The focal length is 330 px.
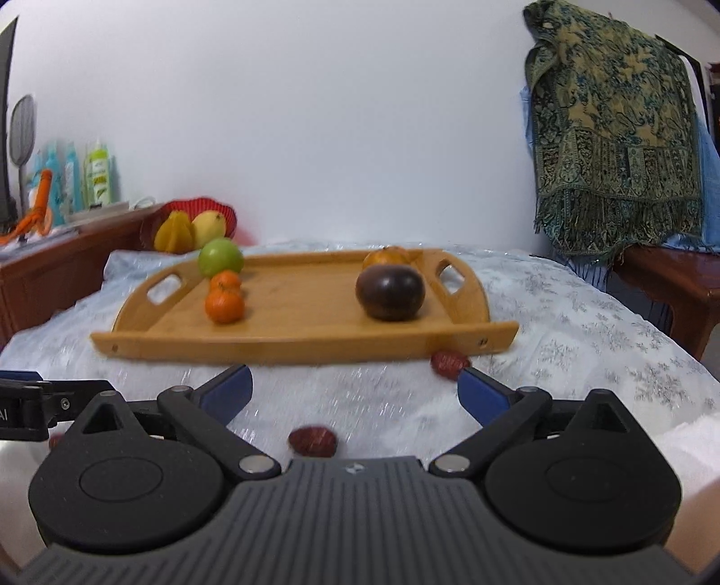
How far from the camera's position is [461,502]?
1.79 inches

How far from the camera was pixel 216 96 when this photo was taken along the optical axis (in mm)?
685

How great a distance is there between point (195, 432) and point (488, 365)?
22.8 centimetres

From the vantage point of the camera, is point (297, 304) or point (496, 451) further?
point (297, 304)

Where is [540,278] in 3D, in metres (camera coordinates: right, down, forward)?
(0.266, -0.013, 0.434)

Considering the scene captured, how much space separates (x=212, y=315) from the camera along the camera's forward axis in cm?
29.6

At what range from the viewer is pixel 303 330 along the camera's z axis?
0.293 meters

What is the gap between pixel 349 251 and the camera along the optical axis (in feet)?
1.585

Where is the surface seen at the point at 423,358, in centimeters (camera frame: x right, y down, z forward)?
(5.1, 5.5, 25.4)

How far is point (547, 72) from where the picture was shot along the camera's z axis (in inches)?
22.36

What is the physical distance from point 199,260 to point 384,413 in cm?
31.1

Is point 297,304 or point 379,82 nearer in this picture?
point 297,304

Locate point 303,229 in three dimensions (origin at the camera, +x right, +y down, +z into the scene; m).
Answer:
(-0.127, -0.140, 0.791)

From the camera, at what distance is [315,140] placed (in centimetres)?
71.8

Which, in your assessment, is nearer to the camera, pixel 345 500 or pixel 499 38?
pixel 345 500

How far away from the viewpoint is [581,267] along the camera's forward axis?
2.001 ft

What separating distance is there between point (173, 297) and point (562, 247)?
0.675 metres

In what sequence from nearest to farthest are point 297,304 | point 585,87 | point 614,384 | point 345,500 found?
1. point 345,500
2. point 614,384
3. point 297,304
4. point 585,87

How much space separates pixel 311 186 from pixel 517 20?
27.54 inches

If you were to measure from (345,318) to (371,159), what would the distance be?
52.6 centimetres

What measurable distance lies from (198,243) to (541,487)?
658mm

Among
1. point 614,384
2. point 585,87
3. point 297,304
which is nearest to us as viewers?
point 614,384

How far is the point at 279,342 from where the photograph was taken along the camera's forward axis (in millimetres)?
244
